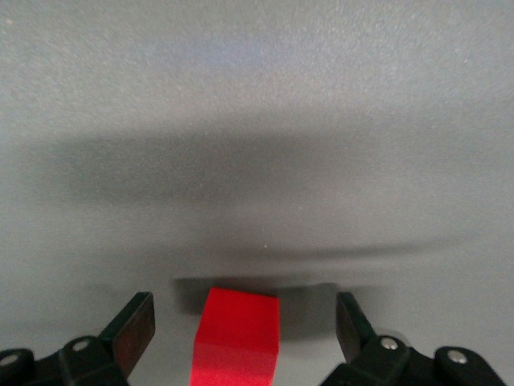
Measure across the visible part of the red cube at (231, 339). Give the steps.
Physical size ~ 3.3 cm
Opposite edges: (196, 335), (278, 346)
Apparent size = sqrt((278 - 196)**2 + (346 - 335)**2) = 83 px
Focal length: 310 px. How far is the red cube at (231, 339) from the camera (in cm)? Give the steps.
Depth = focal length * physical size / apparent size = 310 * 3.3 / 83 = 12.3 cm
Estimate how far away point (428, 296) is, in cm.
15.0
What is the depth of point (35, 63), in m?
0.126
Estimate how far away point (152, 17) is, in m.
0.120
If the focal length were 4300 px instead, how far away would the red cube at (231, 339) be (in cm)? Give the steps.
Depth = focal length * physical size / apparent size = 4300 * 3.3 / 83 = 171.0 cm
